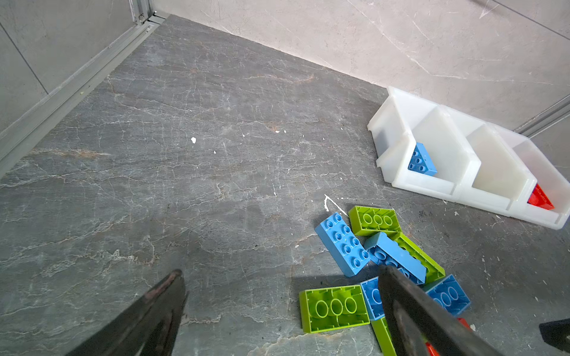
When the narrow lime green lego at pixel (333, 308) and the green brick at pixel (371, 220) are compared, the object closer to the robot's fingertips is the narrow lime green lego.
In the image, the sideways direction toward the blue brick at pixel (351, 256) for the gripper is right.
